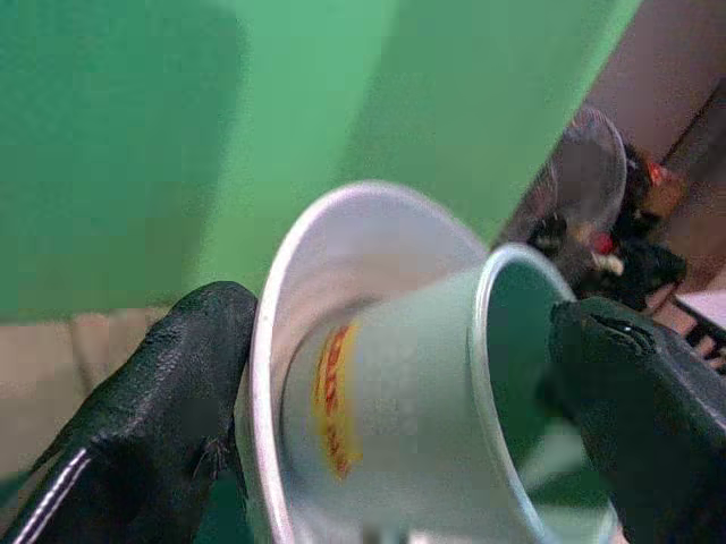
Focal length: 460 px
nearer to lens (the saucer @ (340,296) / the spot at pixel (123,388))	the spot at pixel (123,388)
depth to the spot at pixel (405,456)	4 in
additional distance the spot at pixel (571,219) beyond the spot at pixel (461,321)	29 in
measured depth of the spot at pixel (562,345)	4 in
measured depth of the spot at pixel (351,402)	5 in
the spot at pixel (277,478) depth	3 in
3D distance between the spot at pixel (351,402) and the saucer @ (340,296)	2 in
